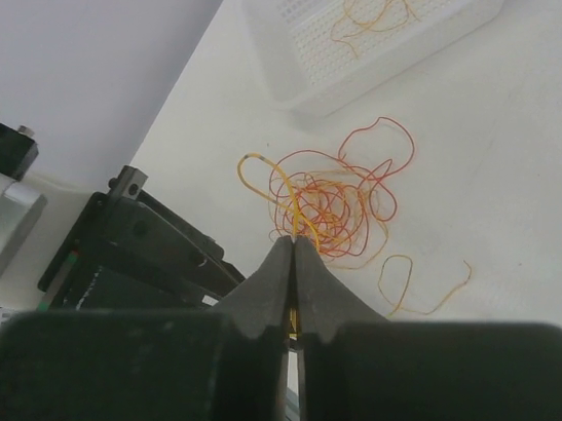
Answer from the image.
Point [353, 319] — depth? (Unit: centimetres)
7.3 cm.

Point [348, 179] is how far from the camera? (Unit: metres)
0.540 m.

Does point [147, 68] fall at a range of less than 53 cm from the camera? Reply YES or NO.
NO.

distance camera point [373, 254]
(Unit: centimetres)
49.5 cm.

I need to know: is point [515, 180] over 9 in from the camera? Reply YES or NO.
YES.

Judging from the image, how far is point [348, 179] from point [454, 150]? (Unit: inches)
5.5 in.

